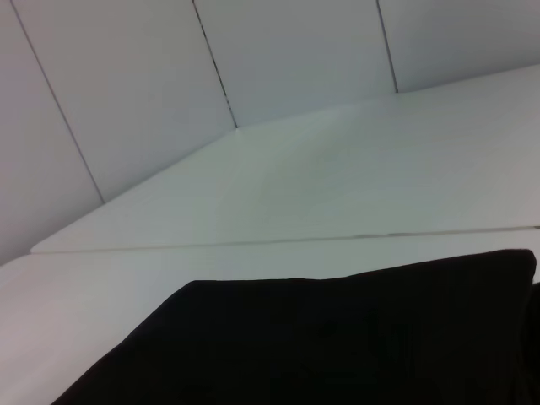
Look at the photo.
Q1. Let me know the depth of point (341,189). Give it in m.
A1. 0.586m.

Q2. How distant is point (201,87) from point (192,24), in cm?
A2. 13.7cm.

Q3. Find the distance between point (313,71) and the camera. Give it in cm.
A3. 105.1cm.

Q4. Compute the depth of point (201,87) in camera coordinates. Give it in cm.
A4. 114.4cm.

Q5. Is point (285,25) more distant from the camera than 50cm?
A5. Yep.

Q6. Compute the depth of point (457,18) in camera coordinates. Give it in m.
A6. 0.866m.

